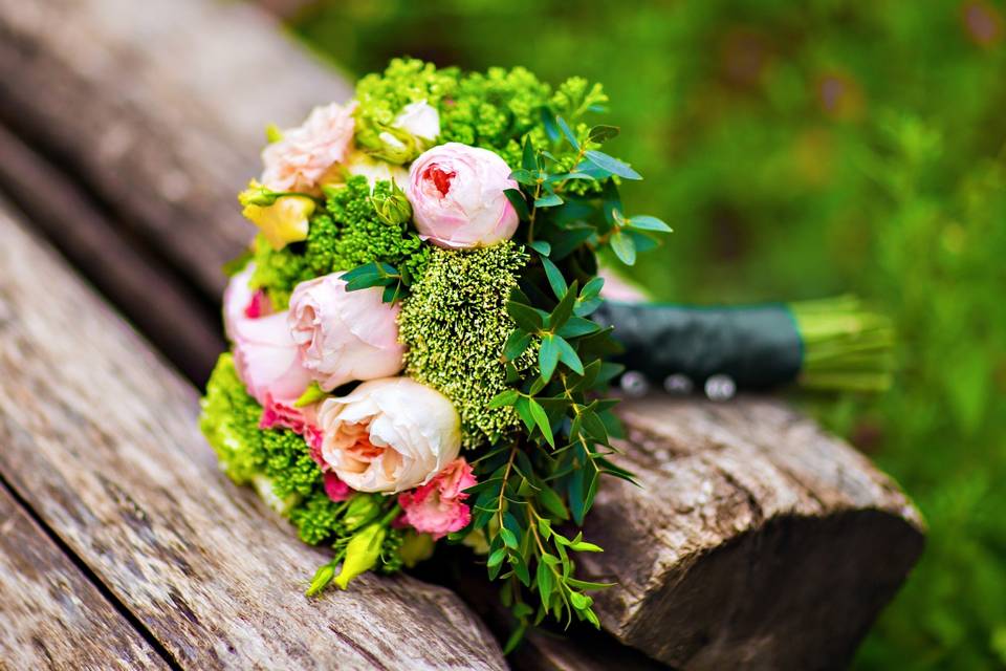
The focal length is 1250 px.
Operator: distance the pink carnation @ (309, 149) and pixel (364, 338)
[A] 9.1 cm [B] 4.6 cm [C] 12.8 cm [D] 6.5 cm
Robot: [A] 9.1 cm
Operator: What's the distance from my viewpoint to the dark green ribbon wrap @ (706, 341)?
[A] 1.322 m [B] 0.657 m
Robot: [B] 0.657 m
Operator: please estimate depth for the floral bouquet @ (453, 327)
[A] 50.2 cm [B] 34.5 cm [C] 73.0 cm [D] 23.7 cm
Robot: [A] 50.2 cm
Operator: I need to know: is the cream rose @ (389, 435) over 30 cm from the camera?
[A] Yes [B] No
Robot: [A] Yes
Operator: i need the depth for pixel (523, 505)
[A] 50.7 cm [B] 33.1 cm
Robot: [A] 50.7 cm
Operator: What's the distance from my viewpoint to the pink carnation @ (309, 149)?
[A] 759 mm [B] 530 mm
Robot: [B] 530 mm
